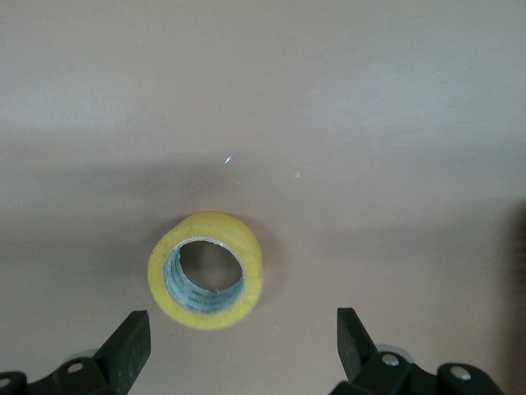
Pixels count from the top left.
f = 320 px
Guess how far the tape seen at (203, 309) is from the lens. Answer in inches. Round it. Number only.
Answer:
12
How far do I shift left or right to line up with the tape seen at (203, 309) (inches)? Round it.
Answer:
left: 2
